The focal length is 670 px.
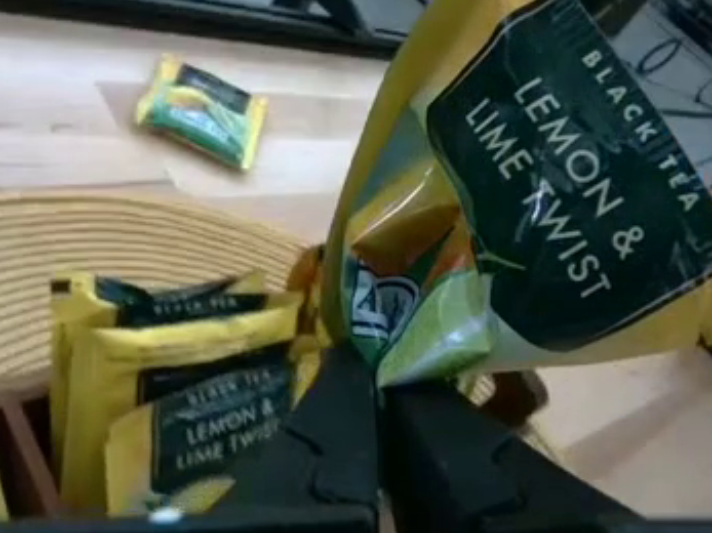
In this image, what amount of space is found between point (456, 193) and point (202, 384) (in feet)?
0.302

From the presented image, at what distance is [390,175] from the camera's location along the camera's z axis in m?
0.093

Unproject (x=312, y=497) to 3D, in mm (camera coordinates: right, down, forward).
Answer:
(-4, 21, 61)

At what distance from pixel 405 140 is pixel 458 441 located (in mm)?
41

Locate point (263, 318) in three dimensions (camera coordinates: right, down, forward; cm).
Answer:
(-2.5, 1.4, 17.7)

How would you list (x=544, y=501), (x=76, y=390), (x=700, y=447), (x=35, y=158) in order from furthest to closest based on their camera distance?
(x=700, y=447) > (x=35, y=158) > (x=76, y=390) > (x=544, y=501)

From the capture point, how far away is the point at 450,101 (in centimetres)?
8.7

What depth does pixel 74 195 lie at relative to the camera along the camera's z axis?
10.85 inches

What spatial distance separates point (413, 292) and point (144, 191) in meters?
0.236

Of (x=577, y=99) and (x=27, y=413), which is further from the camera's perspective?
(x=27, y=413)

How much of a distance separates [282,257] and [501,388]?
121 mm

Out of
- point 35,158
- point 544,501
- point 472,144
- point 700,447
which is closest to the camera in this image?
point 544,501

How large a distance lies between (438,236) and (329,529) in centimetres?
5.9

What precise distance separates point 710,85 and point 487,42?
423.9 cm

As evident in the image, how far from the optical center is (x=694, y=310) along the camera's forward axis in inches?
3.28

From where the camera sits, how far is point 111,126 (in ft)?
1.051

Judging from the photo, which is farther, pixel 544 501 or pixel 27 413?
pixel 27 413

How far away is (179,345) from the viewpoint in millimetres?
157

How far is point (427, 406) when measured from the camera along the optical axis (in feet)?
0.276

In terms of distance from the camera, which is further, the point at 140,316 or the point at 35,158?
the point at 35,158

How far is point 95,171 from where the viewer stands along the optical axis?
29.5 cm

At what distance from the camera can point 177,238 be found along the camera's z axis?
0.290 metres

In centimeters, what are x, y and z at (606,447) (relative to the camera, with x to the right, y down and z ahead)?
(12.8, 9.3, 34.6)
